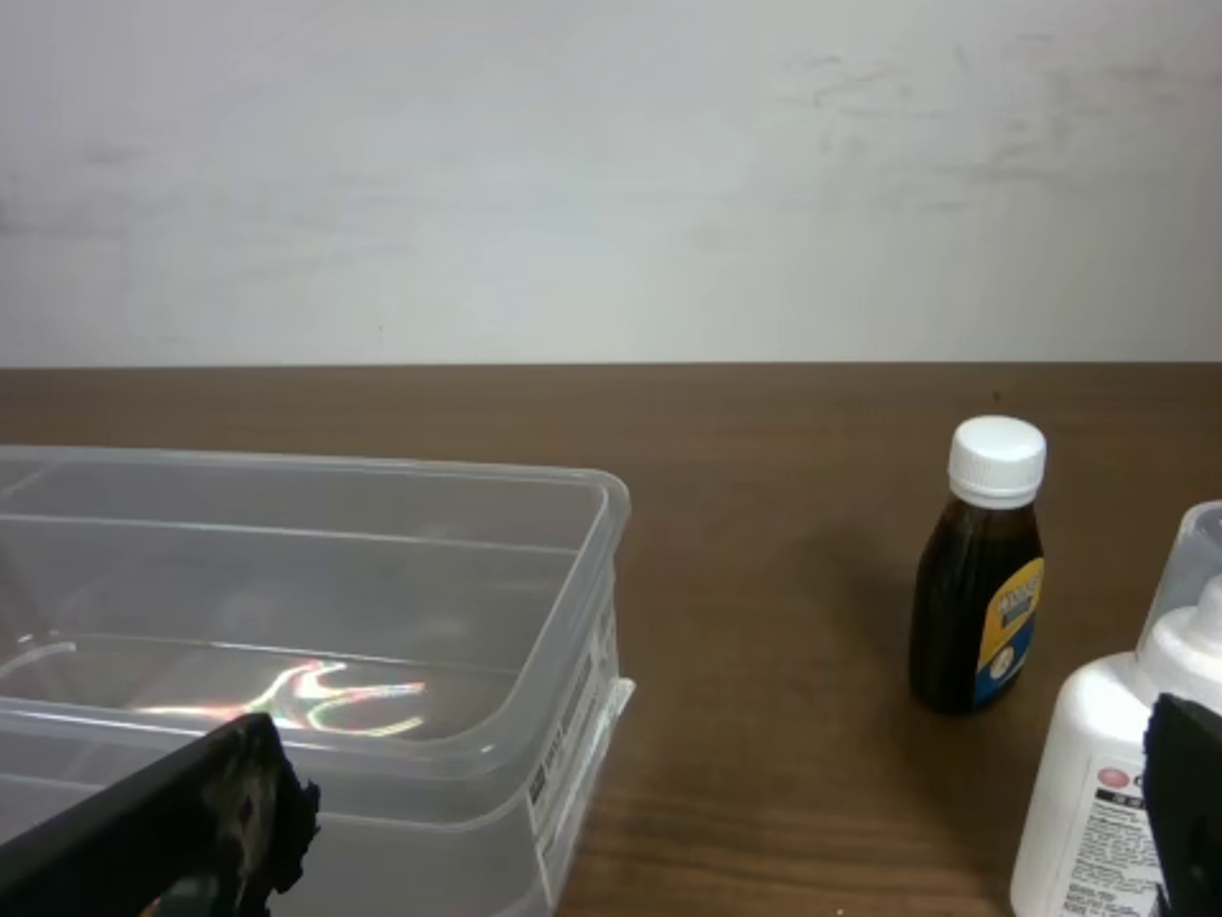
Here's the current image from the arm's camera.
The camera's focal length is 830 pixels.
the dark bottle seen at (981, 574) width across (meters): 0.043
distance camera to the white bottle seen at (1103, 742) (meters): 0.194
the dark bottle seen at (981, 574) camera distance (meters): 0.286
